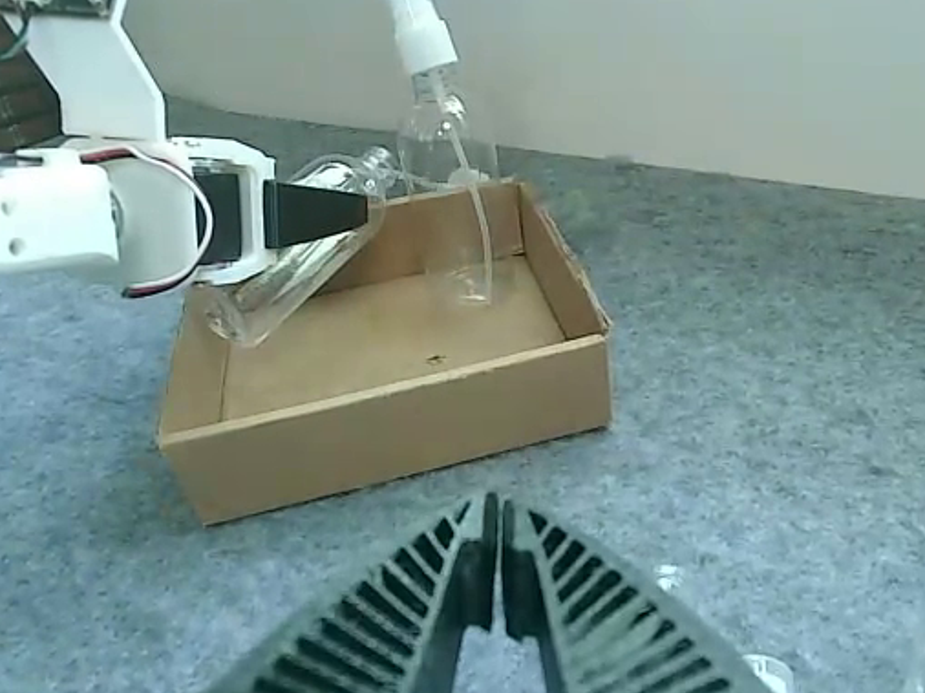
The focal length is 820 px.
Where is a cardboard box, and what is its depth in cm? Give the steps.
Pixel: (273, 417)
Endpoints: (164, 398), (591, 290)
Apparent size = √((591 − 164)² + (398 − 290)²) = 440 px
Actual size ≈ 15.6 cm
Depth = focal length × actual size ÷ apparent size = 820 × 15.6 ÷ 440 = 29.1 cm
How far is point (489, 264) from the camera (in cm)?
39.7
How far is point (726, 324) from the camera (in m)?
0.358
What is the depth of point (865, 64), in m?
0.411
